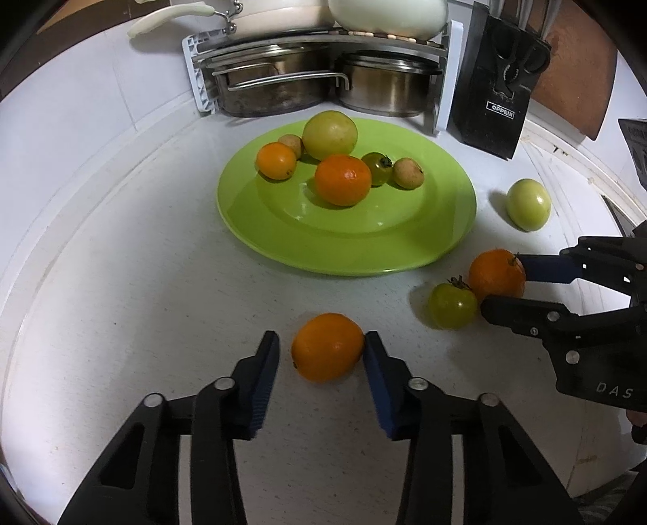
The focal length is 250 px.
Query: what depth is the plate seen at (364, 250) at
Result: ~5.8 inches.
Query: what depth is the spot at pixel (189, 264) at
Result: ~6.5 inches.
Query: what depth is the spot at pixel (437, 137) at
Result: ~10.6 inches.
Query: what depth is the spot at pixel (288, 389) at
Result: ~4.6 inches.
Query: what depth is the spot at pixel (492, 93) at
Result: ~7.5 inches.
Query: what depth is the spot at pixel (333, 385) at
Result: ~4.7 inches.
